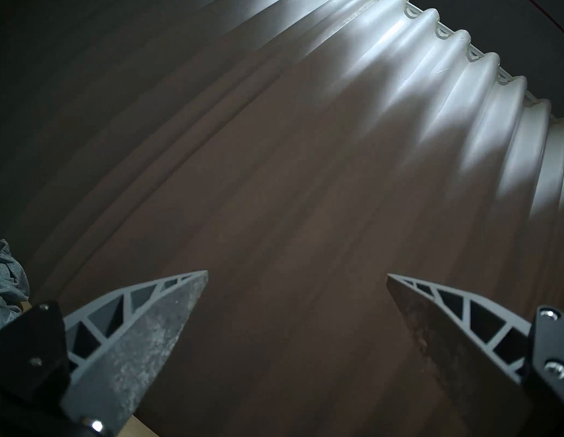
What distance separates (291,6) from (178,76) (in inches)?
28.64

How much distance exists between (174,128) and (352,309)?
3.008 feet

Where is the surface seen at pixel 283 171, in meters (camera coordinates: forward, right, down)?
(1.001, 0.002, -0.177)

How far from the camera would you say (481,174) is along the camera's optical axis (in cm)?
104.9

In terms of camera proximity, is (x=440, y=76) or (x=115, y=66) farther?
(x=440, y=76)

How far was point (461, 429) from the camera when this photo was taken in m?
0.763

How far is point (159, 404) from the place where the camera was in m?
0.787

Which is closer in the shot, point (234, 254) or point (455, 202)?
point (234, 254)

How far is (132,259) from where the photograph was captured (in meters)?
0.859

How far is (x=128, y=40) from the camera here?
106.6 centimetres

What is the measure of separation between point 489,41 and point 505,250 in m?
3.105

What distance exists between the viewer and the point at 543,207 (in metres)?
1.030

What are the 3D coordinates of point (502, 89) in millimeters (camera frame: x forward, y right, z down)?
(1302, 1323, -767)

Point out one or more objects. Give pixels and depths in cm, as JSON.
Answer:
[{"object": "curtain", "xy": [330, 122], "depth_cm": 109.0}]

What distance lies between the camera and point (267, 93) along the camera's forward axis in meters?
1.078

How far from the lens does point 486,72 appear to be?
1.242 meters

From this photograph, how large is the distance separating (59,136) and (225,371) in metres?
1.069
